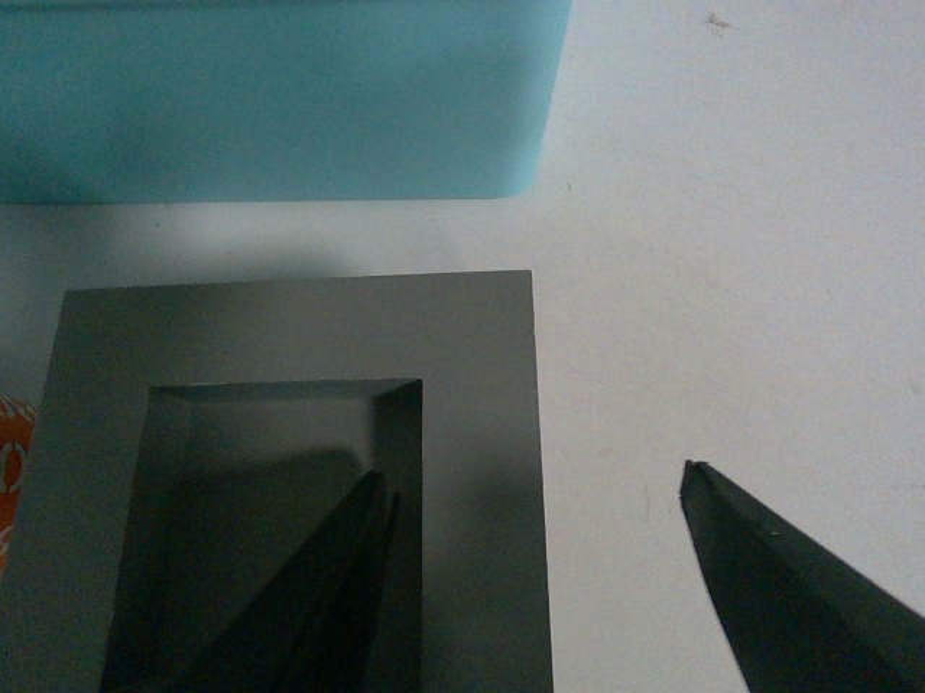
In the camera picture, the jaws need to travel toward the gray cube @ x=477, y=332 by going up.
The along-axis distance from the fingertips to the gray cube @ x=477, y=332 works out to 1.2 cm.
